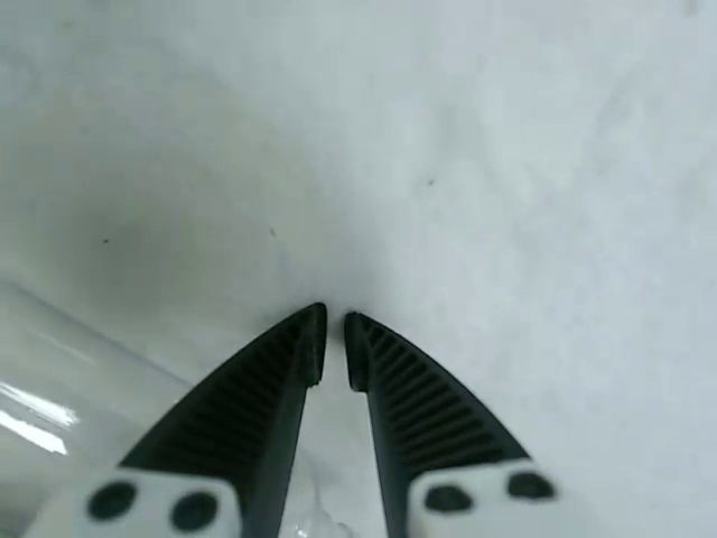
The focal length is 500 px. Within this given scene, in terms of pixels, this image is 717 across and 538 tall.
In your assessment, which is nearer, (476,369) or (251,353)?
(251,353)

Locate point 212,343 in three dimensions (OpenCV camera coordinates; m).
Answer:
(-0.047, 0.022, 0.148)

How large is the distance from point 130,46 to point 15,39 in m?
0.03

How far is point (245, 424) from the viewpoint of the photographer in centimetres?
9.2

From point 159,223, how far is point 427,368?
7.9 cm

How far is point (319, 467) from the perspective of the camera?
0.556ft

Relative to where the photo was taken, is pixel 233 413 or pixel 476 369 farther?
pixel 476 369

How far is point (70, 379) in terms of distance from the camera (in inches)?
5.91

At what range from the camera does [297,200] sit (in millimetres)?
132

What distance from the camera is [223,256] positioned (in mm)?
137

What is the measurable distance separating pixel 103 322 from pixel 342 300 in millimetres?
68

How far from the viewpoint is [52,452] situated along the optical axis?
16.1cm

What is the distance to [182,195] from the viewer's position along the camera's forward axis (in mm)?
130

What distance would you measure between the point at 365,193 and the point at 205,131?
4.2cm

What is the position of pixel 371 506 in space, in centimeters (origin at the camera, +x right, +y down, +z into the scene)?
(0.0, 8.3, 17.7)

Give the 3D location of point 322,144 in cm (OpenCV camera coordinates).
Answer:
(-1.2, -3.1, 12.7)

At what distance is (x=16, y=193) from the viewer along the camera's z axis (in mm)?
129

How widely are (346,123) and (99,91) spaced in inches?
2.32

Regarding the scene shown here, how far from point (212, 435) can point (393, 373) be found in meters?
0.04

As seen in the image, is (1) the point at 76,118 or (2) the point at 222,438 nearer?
(2) the point at 222,438

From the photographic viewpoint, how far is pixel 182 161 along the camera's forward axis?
12.7 cm
